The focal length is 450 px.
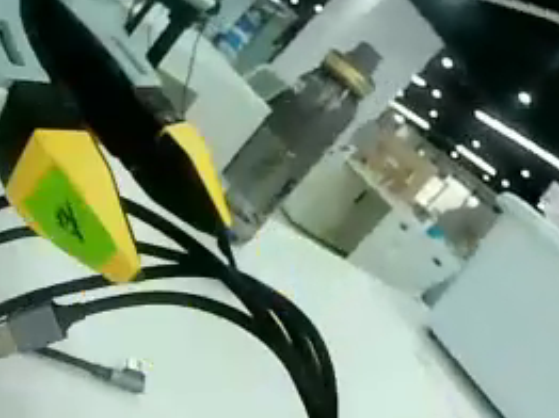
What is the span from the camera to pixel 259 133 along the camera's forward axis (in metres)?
0.462

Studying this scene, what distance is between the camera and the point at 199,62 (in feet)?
6.588

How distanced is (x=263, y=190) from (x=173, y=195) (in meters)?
0.293

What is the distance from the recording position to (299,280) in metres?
0.535

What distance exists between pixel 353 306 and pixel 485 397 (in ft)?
0.976

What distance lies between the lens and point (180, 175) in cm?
16.7

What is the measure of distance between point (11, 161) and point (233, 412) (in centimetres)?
19.5

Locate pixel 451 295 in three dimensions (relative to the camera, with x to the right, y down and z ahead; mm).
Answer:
(295, 150, 730)

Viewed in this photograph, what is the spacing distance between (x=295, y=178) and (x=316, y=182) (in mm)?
3529

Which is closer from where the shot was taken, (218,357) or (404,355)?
(218,357)

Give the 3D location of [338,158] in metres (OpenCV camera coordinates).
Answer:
(0.515, -0.445, 3.951)

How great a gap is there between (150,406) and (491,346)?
1.942 feet

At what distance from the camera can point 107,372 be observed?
0.667 feet

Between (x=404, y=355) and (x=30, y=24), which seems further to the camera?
(x=404, y=355)

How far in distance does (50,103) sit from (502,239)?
2.358 feet

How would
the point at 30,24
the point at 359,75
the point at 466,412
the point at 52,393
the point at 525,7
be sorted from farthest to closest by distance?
the point at 525,7 > the point at 466,412 > the point at 359,75 > the point at 52,393 > the point at 30,24

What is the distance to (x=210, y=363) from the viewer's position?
0.912 feet

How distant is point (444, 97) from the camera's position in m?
5.323

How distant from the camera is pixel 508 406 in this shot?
1.862 ft

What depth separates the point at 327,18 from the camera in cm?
497.4

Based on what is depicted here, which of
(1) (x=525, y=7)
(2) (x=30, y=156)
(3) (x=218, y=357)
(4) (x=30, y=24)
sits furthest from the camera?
(1) (x=525, y=7)

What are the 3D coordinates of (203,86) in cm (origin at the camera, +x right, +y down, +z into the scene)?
(-36.4, -57.2, 204.5)

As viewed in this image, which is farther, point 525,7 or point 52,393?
point 525,7
